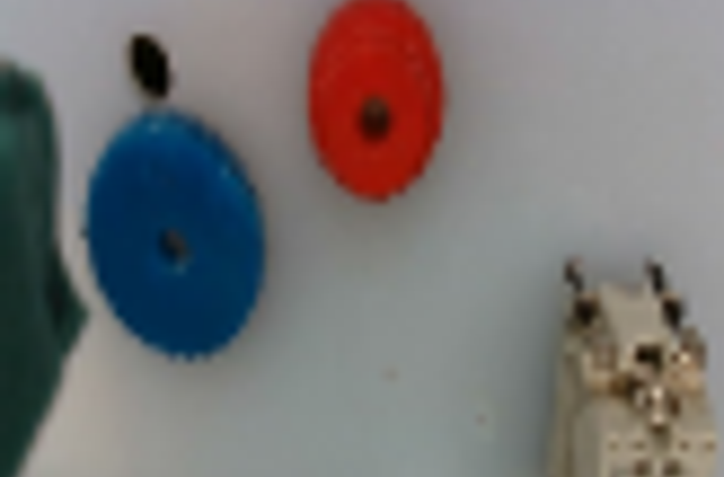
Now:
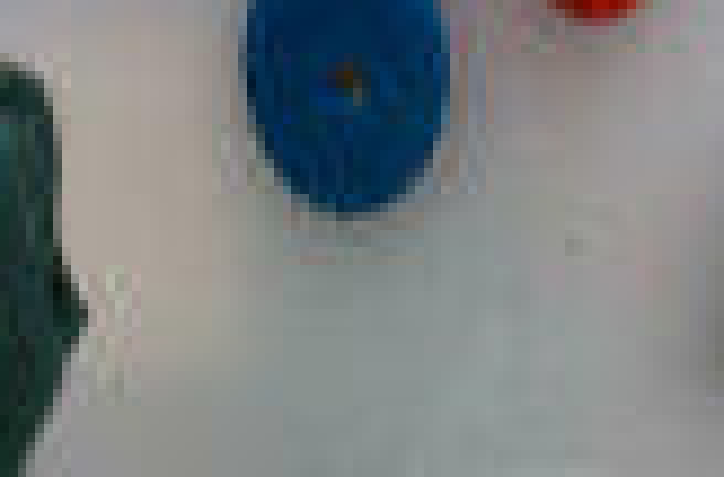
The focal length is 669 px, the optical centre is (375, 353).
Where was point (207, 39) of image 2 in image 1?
out of view
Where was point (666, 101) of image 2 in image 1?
out of view
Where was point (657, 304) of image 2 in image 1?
out of view
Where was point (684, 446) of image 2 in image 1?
out of view
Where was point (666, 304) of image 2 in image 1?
out of view
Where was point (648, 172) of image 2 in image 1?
out of view
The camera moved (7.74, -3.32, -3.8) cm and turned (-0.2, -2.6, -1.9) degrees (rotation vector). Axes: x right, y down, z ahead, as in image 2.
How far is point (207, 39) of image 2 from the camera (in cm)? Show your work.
In image 1: out of view, so can't triangulate
Depth ≈ 31.5 cm
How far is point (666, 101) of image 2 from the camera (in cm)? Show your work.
In image 1: out of view, so can't triangulate
Depth ≈ 29.7 cm
